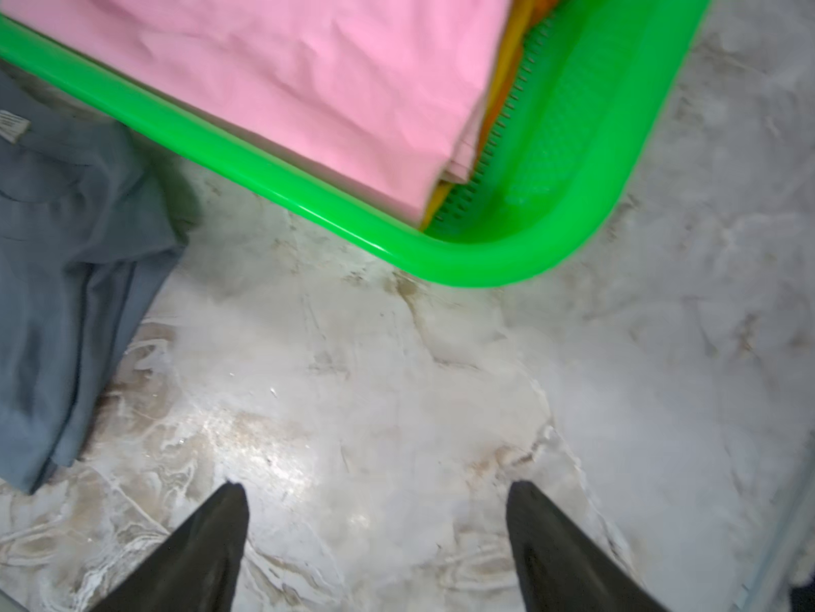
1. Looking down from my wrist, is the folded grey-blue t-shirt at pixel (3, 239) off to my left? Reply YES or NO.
YES
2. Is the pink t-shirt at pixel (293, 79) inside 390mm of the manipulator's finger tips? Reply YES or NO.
YES
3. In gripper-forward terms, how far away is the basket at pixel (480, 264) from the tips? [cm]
7.6cm
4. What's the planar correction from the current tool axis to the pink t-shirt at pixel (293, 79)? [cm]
4.7cm to the left, 10.6cm up
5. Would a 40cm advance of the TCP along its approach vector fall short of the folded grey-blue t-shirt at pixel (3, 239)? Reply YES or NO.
NO
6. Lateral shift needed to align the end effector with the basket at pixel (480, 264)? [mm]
42mm to the right
